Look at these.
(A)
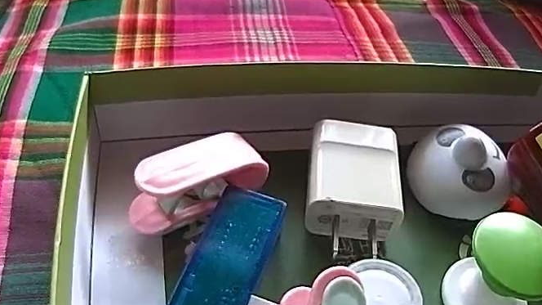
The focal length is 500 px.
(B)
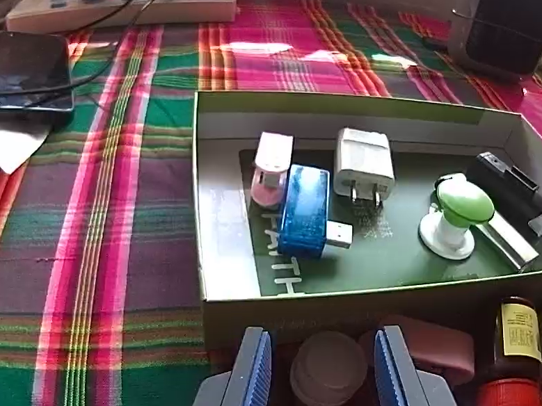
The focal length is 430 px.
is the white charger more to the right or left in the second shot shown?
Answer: Right.
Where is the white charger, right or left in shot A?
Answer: Right.
